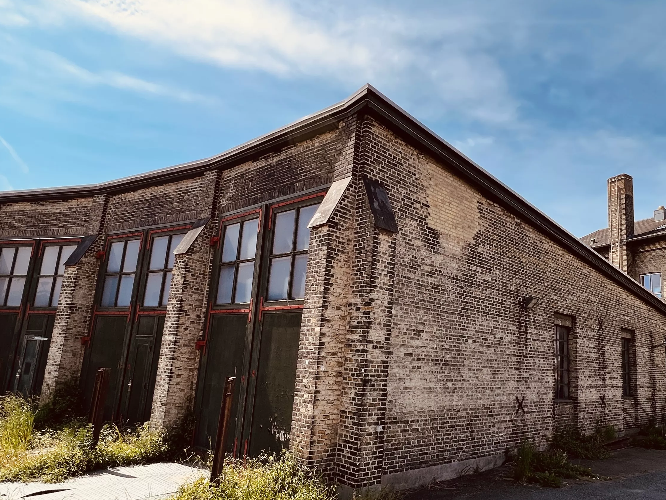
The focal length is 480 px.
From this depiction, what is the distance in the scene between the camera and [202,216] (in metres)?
11.1

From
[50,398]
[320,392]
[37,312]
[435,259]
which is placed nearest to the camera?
[320,392]

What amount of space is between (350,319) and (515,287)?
14.8ft

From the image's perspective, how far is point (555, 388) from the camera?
10.5 meters

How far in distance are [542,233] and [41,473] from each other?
10530 millimetres

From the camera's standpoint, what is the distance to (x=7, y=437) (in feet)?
32.6

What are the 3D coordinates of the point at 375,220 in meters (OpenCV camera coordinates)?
(0.70, -0.43, 7.19)

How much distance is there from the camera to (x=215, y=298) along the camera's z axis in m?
10.1

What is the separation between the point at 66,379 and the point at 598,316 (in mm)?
13508

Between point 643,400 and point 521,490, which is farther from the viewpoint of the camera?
point 643,400

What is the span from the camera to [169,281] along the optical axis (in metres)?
11.6

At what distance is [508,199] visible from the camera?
31.9 ft

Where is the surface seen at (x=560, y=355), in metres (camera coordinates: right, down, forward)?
(5.67, 2.62, 10.88)

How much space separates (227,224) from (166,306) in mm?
2390

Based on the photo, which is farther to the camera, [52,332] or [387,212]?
[52,332]

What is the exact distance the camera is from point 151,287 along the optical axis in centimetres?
1190

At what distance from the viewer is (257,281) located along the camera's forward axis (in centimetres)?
898

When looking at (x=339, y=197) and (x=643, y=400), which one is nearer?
(x=339, y=197)

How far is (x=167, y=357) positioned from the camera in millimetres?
9914

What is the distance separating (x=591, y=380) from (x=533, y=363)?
10.1 ft

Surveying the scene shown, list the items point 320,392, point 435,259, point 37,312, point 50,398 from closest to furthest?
point 320,392
point 435,259
point 50,398
point 37,312

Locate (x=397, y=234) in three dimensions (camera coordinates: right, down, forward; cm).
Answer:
(110, -23, 757)

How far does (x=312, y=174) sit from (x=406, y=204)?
175 cm
